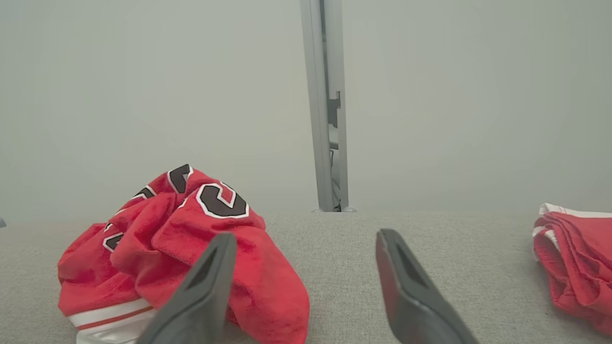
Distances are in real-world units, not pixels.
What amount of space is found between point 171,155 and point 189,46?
0.801 ft

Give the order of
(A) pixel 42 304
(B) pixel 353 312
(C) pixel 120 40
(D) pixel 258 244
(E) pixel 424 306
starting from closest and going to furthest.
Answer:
(E) pixel 424 306 < (D) pixel 258 244 < (B) pixel 353 312 < (A) pixel 42 304 < (C) pixel 120 40

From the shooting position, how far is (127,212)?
0.271 meters

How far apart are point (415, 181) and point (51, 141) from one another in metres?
0.872

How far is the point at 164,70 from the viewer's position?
75.6 cm

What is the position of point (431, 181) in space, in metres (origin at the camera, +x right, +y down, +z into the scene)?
(0.265, 0.021, 0.743)

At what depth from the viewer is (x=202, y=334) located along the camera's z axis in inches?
2.95

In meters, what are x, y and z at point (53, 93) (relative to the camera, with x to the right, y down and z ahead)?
(-0.586, -0.183, 0.812)

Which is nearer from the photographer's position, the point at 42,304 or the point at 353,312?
the point at 353,312

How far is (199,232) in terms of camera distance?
0.228 m

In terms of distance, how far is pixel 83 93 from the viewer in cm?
80.0

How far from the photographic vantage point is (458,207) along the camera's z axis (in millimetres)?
748

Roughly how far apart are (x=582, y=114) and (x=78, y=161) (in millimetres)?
1096

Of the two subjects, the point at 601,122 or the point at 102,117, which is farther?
the point at 102,117

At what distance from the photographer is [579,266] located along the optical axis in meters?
0.251

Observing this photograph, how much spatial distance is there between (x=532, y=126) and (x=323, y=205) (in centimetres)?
44.1

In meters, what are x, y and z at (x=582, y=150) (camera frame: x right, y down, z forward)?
(0.526, -0.042, 0.665)

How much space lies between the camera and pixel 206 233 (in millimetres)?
228

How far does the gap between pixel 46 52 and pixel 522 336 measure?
0.990 meters

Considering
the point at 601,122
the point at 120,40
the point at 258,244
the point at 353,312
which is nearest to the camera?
the point at 258,244

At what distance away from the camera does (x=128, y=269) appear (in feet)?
0.764

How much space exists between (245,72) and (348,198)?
34.9 cm
